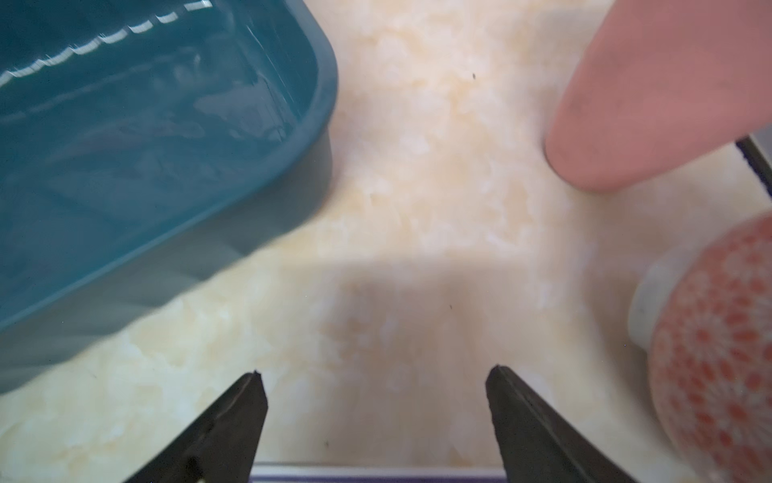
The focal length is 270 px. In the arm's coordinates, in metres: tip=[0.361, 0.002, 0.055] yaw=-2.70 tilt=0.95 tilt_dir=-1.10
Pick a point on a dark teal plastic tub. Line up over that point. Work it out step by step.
Dark teal plastic tub: pixel (167, 104)
Going straight down, the gripper lands at: (381, 387)
Offset right in the picture ≈ -0.157 m
Offset up in the picture ≈ 0.168 m
Picture right, in the arm's axes = (cos(yaw), sin(yaw)) = (cos(-2.70), sin(-2.70)) = (-0.904, -0.427)
Picture up, in the arm's axes = (-sin(yaw), cos(yaw)) = (0.427, -0.904)
Move = offset right × picture right + offset up × picture up = -0.157 × (-0.904, -0.427) + 0.168 × (0.427, -0.904) = (0.214, -0.085) m
Target = tip + move = (0.361, 0.002) + (0.214, -0.085) = (0.575, -0.083) m
Distance to move = √(0.214² + (-0.085)²) = 0.230 m
Lined up before the move (within 0.02 m)? 0.230 ≥ 0.02, so no
